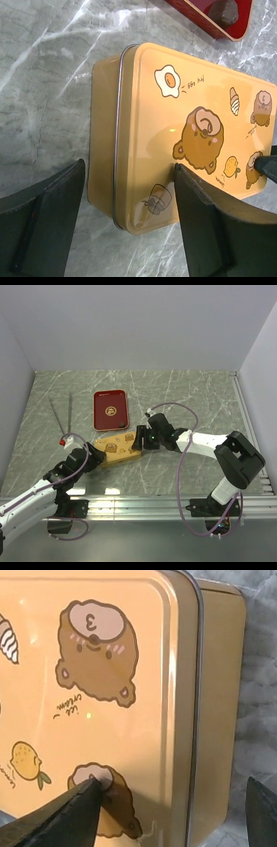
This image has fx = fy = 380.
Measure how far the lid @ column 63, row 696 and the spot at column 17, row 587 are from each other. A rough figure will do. A straight line from the lid @ column 63, row 696 to the spot at column 17, row 587 would be 45 mm long.
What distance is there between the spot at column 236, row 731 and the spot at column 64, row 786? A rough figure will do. The distance separating the spot at column 236, row 731 and the spot at column 64, row 786 is roughly 79 mm.
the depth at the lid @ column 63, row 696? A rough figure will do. The lid @ column 63, row 696 sits 152 mm from the camera.
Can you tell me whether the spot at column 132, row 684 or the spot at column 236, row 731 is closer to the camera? Of the spot at column 132, row 684 and the spot at column 236, row 731, the camera is closer to the spot at column 132, row 684.
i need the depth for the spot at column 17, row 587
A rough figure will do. From the look of it, the spot at column 17, row 587 is 155 mm from the camera.
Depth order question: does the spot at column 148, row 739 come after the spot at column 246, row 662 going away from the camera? Nope
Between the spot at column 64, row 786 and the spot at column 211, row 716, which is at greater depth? Seen from the camera, of the spot at column 64, row 786 and the spot at column 211, row 716 the further one is the spot at column 64, row 786.
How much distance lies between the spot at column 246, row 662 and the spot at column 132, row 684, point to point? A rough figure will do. The spot at column 246, row 662 and the spot at column 132, row 684 sit about 57 mm from each other.
